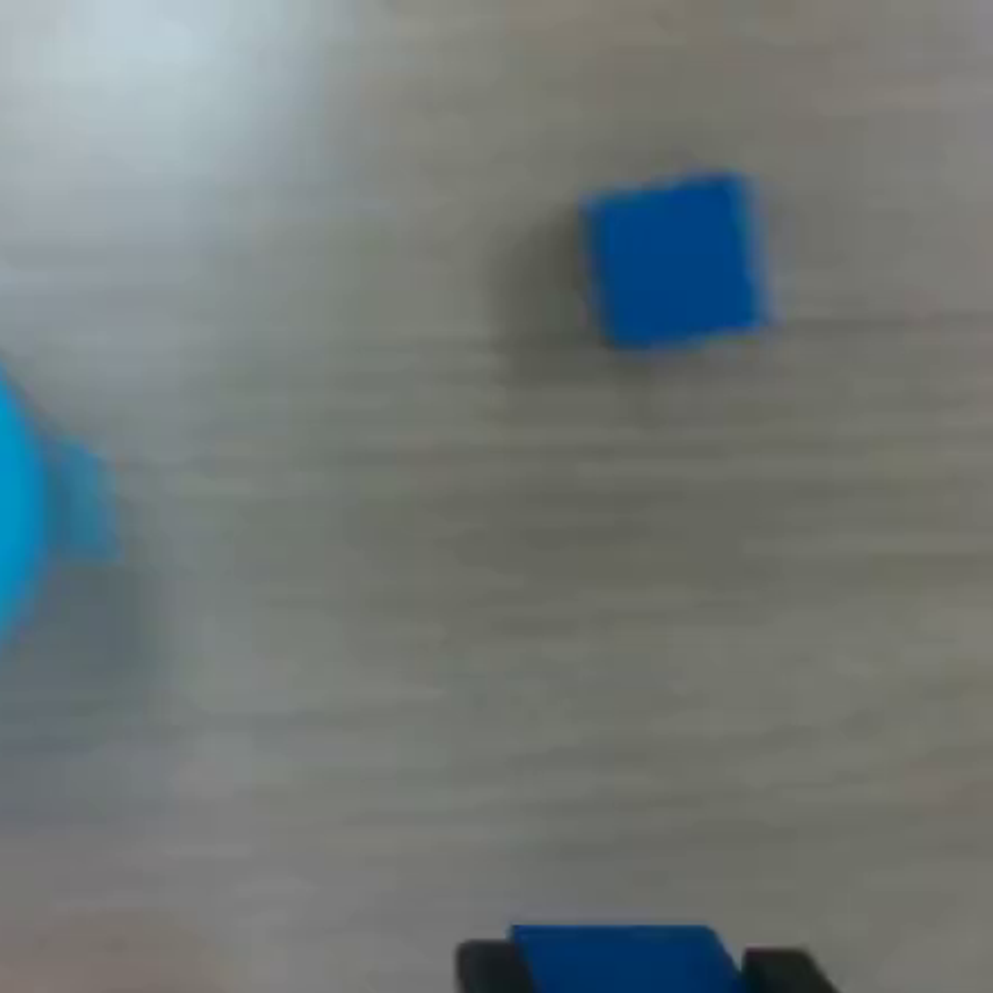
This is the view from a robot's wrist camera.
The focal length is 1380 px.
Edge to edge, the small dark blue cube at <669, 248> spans 27 mm.
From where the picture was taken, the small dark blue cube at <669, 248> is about 233 mm away.
